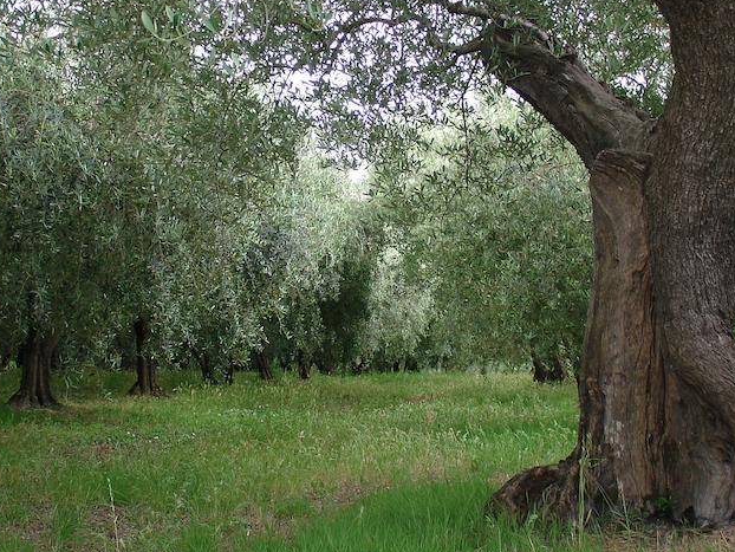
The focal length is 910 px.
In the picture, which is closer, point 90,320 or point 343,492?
point 343,492

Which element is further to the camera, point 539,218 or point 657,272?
point 539,218

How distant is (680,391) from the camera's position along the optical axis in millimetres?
7555

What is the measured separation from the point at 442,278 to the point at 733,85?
14600 millimetres

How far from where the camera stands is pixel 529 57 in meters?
8.45

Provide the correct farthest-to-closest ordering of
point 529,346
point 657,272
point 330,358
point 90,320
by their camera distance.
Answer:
point 330,358
point 529,346
point 90,320
point 657,272

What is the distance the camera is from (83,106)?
11.2 m

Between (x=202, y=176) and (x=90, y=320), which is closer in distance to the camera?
(x=202, y=176)

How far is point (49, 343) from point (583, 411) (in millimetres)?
16884

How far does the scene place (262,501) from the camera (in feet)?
31.1

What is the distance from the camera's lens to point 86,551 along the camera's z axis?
7.61 m

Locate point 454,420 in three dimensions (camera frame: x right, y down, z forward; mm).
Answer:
(1628, 2709, 17466)

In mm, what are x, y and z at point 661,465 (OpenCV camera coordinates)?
(2388, 1532, 7644)

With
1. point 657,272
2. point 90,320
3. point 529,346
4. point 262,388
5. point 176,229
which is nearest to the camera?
point 657,272

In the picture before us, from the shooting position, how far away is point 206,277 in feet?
44.0

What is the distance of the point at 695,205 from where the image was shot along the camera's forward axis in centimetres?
714

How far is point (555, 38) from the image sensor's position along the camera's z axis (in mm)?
9129

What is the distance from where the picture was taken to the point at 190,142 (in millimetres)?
8585

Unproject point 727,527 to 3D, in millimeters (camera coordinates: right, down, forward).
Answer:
(2701, 1884, 7111)

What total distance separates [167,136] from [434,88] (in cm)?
292

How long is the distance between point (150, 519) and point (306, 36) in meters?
4.89

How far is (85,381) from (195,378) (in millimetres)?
4503

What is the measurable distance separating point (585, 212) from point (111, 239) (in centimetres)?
1038
